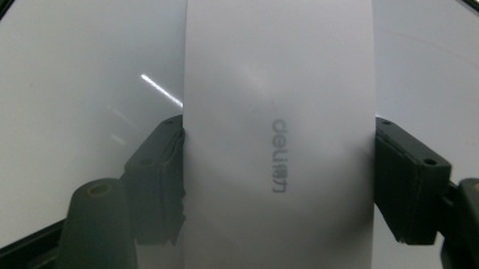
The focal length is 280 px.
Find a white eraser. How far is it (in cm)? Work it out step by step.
Pixel: (279, 112)
Edge pixels: (184, 115), (373, 116)
Apparent size = √((373 − 184)² + (116 − 115)²) = 189 px
True size ≈ 5.9 cm
Distance from the camera = focal length × true size ÷ apparent size = 280 × 5.9 ÷ 189 = 8.7 cm
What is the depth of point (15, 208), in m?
0.13
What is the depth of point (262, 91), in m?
0.09
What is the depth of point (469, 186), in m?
0.06
